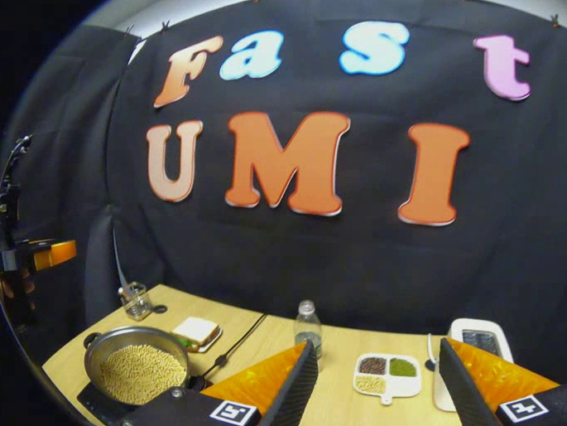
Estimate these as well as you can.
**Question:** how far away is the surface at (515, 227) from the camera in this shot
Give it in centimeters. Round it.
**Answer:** around 56 centimeters

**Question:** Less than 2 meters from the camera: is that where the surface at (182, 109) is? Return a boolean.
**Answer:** true

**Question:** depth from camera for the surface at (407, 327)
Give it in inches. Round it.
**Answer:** around 29 inches

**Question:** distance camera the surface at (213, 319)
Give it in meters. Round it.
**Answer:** around 0.83 meters

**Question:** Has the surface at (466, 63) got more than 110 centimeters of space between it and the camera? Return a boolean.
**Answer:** false

